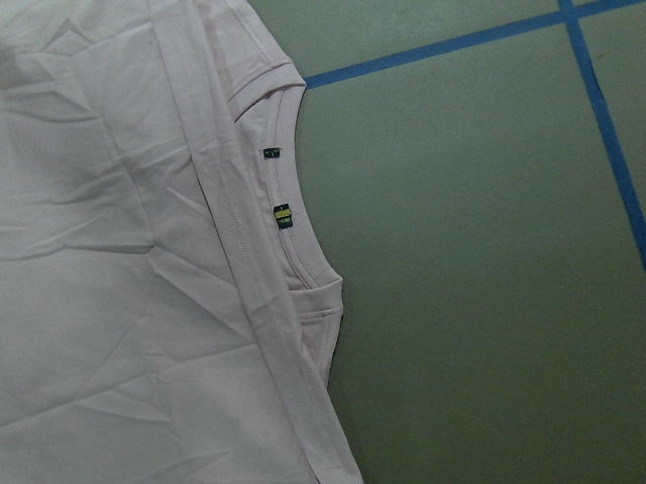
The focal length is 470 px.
### Check whether the distance from the camera to the spot at pixel (x=236, y=75) exceeds 70 centimeters. Yes or no?
No.

### How far is the spot at pixel (x=393, y=337) from the spot at pixel (x=334, y=149), in centimeters? Digits only.
14.4

### how far away is the spot at pixel (x=393, y=337) from the camera in this shot
Give it in centimeters. Digits only.
32.6

### What's the z-distance of the spot at pixel (x=157, y=462) from the camera, in centimeters? Digits only.
32.8

### Find the distance between the spot at pixel (x=584, y=221) and the camera. Give it in centimeters. Digits only.
32.1

### Camera distance of the spot at pixel (x=383, y=303), in centimeters? Digits only.
33.0

### Checking: how far is the spot at pixel (x=236, y=75) from the spot at pixel (x=191, y=274), in centimeters? Digits only.
16.0

